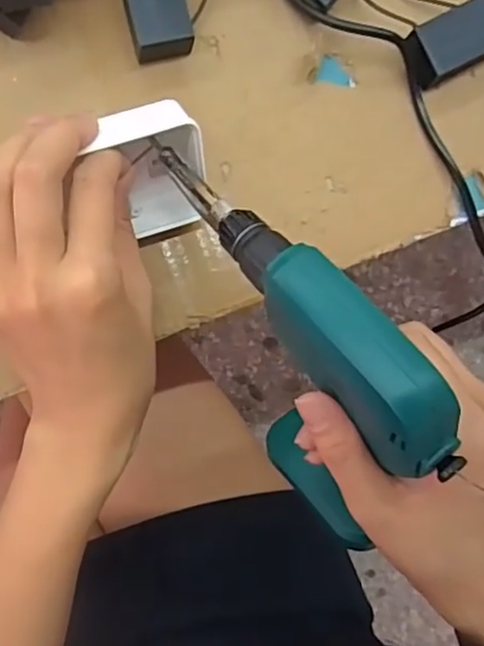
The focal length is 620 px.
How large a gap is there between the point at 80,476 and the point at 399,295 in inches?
36.45

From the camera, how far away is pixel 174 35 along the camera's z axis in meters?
0.33

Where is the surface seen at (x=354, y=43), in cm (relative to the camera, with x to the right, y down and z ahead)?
(5.9, -14.8, 35.7)

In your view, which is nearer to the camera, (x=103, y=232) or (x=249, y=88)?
(x=103, y=232)

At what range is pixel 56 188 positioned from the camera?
244 millimetres

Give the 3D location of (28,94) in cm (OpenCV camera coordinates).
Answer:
(-10.9, -11.5, 32.1)

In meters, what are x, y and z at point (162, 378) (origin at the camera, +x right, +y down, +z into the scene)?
(-0.068, 0.047, 0.514)

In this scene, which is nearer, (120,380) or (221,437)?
(120,380)

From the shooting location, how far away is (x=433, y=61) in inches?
13.79

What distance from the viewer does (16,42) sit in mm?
321

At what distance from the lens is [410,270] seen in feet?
3.81

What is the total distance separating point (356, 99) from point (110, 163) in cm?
15.5

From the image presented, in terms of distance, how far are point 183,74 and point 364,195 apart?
0.12m

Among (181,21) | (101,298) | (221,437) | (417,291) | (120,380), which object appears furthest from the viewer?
(417,291)

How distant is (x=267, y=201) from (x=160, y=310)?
3.22 inches

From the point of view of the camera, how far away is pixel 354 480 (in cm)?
25.8

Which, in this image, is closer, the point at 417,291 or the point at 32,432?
the point at 32,432

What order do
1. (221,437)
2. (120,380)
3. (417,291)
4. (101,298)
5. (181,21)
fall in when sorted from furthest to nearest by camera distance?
1. (417,291)
2. (221,437)
3. (181,21)
4. (120,380)
5. (101,298)

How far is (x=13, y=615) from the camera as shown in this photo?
0.28m

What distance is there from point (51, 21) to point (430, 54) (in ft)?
0.65

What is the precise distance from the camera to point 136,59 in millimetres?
333

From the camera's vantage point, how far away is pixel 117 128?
10.98 inches
